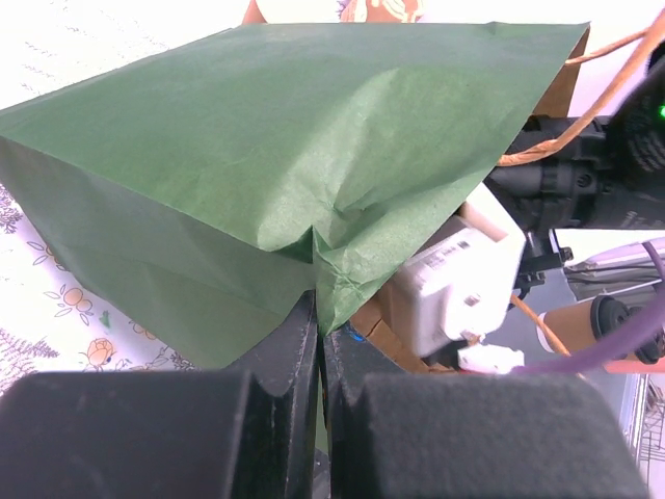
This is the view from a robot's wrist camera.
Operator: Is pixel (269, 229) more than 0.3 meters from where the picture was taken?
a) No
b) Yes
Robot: a
